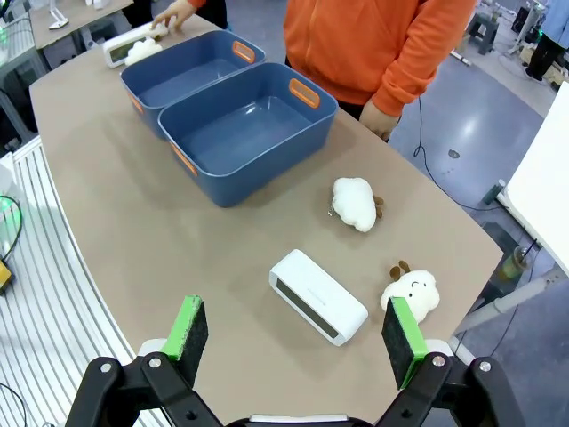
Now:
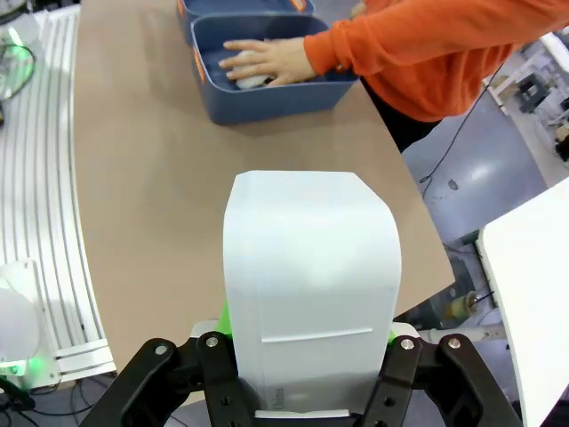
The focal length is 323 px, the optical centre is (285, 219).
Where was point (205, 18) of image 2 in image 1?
[168, 108]
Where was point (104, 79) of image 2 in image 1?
[96, 204]
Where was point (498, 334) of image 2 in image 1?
[558, 277]
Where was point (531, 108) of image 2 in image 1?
[489, 47]
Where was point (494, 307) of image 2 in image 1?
[539, 249]
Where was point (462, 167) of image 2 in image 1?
[453, 132]
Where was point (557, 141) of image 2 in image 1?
[526, 65]
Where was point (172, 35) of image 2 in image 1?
[142, 134]
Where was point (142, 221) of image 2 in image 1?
hidden
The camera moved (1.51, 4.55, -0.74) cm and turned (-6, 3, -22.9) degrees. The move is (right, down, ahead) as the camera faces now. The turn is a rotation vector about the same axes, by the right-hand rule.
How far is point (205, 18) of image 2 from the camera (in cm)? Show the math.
In image 1: (168, 108)
Lens distortion: too large to triangulate
Depth ≈ 48.6 cm
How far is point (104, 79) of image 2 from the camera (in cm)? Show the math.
In image 1: (96, 204)
Lens distortion: too large to triangulate
Depth ≈ 49.5 cm
